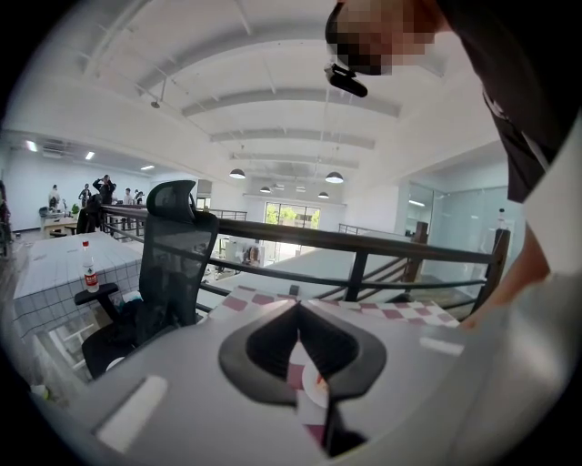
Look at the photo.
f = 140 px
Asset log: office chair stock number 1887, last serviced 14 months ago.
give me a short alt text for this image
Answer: Fisheye view from a gripper over a table in a bright white hall, with a person leaning in from the upper right.
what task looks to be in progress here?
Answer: It looks like someone is holding the gripper over a table, perhaps to handle something on it, but the exact task isn't clear.
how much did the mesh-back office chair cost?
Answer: I can't tell its price from the photo.
Which sits closer to the camera, the spot at x=216, y=153 or the dark railing at x=364, y=250, in this frame?
Answer: The dark railing at x=364, y=250
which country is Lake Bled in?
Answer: Lake Bled is in Slovenia.
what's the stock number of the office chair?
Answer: 1887
